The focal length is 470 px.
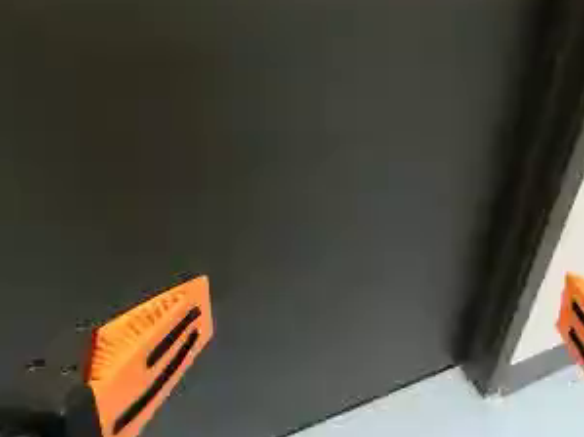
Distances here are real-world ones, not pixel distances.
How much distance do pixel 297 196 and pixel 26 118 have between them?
279 millimetres

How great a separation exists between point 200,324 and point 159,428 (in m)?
0.719

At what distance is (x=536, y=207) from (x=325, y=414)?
61.3cm

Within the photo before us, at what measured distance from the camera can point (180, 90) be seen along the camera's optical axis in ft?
1.501

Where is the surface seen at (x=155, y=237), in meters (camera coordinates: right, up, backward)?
(-0.154, -0.019, -0.576)

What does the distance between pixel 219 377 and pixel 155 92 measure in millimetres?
495

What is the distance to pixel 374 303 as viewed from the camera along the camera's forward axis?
2.532ft

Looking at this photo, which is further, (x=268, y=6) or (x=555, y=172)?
(x=555, y=172)

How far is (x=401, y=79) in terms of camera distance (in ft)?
1.616

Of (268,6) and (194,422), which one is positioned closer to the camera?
(268,6)

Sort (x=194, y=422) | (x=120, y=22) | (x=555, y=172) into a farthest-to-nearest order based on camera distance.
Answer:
1. (x=194, y=422)
2. (x=555, y=172)
3. (x=120, y=22)

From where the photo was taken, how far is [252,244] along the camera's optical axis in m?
0.620

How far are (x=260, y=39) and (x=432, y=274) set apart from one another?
497 mm

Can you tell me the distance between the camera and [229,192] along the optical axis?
0.556 m

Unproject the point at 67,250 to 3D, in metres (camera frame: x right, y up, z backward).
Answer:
(-0.240, -0.032, -0.560)

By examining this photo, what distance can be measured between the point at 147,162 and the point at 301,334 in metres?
0.397

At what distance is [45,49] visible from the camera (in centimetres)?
41.1

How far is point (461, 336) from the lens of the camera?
3.104ft

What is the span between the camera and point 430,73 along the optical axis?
495 millimetres

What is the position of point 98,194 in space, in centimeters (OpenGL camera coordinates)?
(-19.6, 2.8, -52.2)

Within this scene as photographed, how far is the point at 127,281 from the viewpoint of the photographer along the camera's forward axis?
61.2cm

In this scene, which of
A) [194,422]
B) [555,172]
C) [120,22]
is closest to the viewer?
[120,22]
